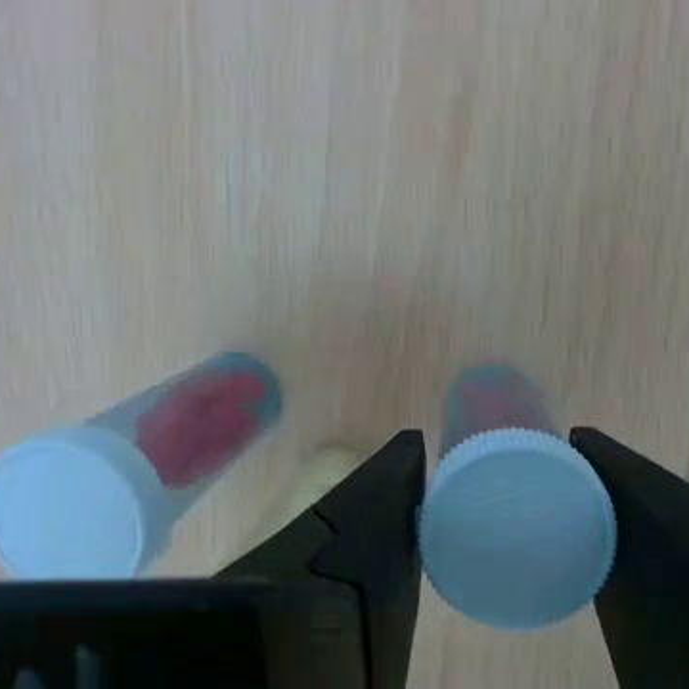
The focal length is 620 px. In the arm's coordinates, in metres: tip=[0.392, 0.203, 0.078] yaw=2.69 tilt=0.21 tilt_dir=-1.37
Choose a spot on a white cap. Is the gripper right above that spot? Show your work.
White cap: pixel (452, 546)
Going straight down, the gripper lands at: (496, 458)
Offset right in the image ≈ -0.004 m
Offset up in the image ≈ 0.000 m
Image right, in the arm's axes = (cos(yaw), sin(yaw)) = (cos(2.69), sin(2.69)) = (-0.900, 0.436)
Image up, in the arm's axes = (-sin(yaw), cos(yaw)) = (-0.436, -0.900)
Move = offset right · image right + offset up · image up = -0.004 · (-0.900, 0.436) + 0.000 · (-0.436, -0.900) = (0.004, -0.002) m
Target = tip + move = (0.392, 0.203) + (0.004, -0.002) = (0.396, 0.201) m
Distance to move = √(0.004² + (-0.002)²) = 0.004 m
Lined up (within 0.02 m)? 0.004 < 0.02, so yes
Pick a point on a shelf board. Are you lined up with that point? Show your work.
Shelf board: pixel (586, 192)
Going straight down, the gripper lands at: (496, 458)
Offset right in the image ≈ 0.017 m
Offset up in the image ≈ 0.047 m
Image right, in the arm's axes = (cos(yaw), sin(yaw)) = (cos(2.69), sin(2.69)) = (-0.900, 0.436)
Image up, in the arm's axes = (-sin(yaw), cos(yaw)) = (-0.436, -0.900)
Move = offset right · image right + offset up · image up = 0.017 · (-0.900, 0.436) + 0.047 · (-0.436, -0.900) = (-0.036, -0.035) m
Target = tip + move = (0.392, 0.203) + (-0.036, -0.035) = (0.356, 0.168) m
Distance to move = √((-0.036)² + (-0.035)²) = 0.050 m
Lined up (within 0.02 m)? 0.050 ≥ 0.02, so no
